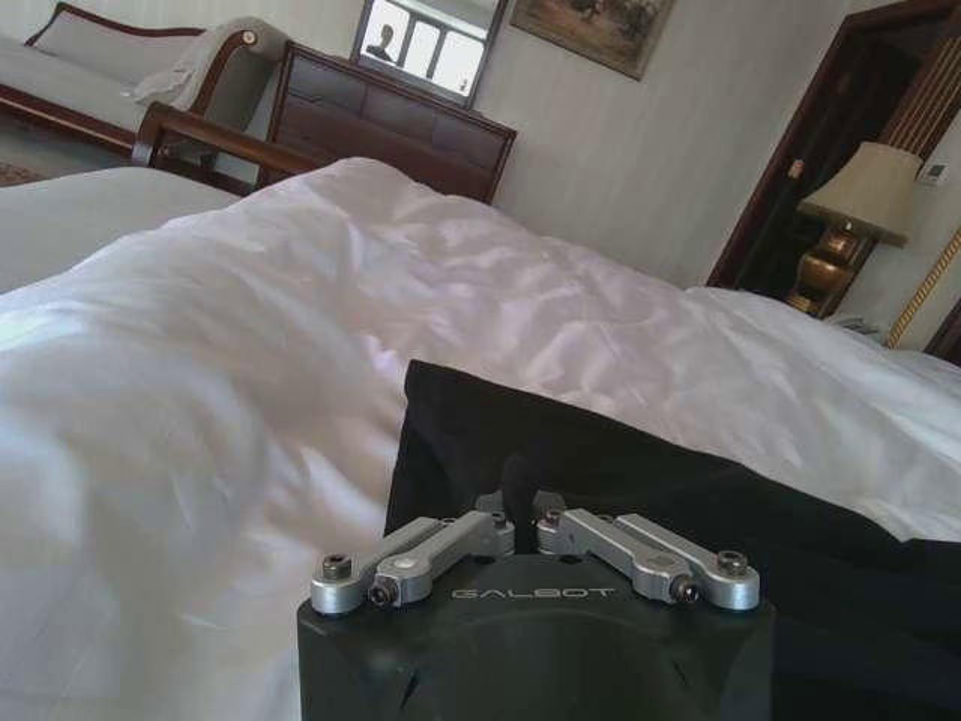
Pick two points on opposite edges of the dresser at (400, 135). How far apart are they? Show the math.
True size: about 111.9 cm
Edges: (278, 92), (500, 172)
Size in pixels = sqrt((500 - 278)^2 + (172 - 92)^2) = 236 px
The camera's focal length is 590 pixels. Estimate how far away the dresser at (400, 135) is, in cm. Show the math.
Distance from the camera = focal length * true size / size in pixels = 590 * 111.9 / 236 = 279.8 cm
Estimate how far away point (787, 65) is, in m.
3.372
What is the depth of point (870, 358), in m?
1.250
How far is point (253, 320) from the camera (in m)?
0.367
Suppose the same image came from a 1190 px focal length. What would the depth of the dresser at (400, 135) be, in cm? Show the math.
Distance from the camera = focal length * true size / size in pixels = 1190 * 111.9 / 236 = 564.2 cm
